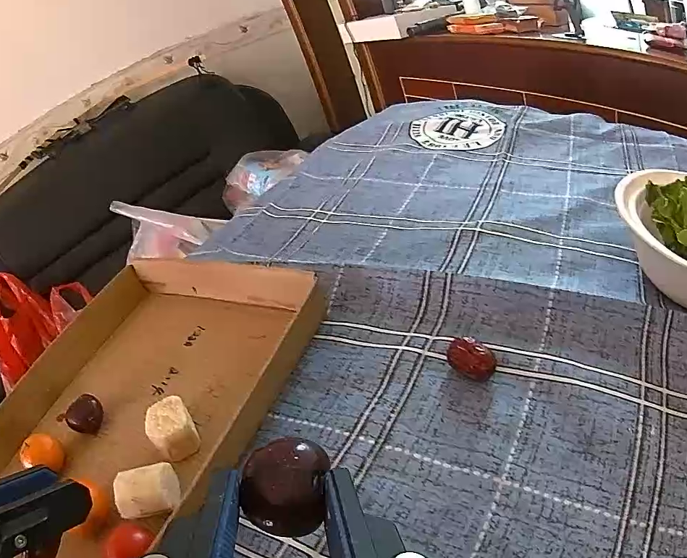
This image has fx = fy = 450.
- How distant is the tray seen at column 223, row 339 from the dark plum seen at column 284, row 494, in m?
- Approx. 0.234 m
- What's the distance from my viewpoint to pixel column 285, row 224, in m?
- Approx. 0.454 m
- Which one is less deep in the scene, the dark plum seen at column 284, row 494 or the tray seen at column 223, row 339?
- The dark plum
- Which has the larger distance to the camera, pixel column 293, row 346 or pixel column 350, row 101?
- Pixel column 350, row 101
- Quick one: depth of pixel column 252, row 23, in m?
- Approx. 1.393 m
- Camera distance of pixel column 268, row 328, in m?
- Approx. 0.329 m
